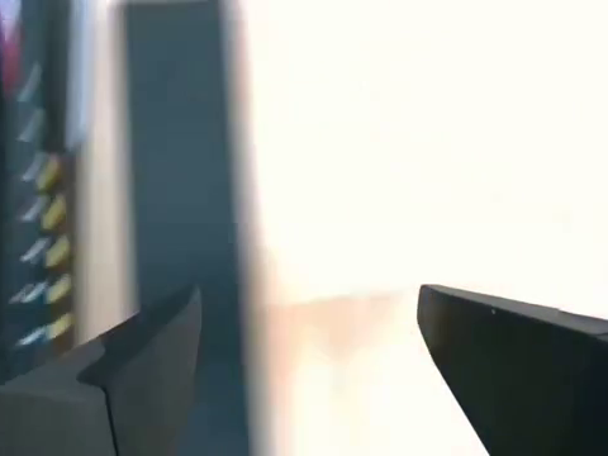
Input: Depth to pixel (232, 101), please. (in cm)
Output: Somewhere near 18 centimetres.
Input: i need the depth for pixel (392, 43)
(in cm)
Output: About 19 centimetres from the camera.
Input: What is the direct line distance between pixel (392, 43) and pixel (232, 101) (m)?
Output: Close to 0.08 metres.
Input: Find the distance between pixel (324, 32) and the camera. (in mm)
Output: Depth: 186 millimetres.
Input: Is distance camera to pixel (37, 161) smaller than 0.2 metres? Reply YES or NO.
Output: YES.
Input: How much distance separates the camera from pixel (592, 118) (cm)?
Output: Approximately 20 centimetres.
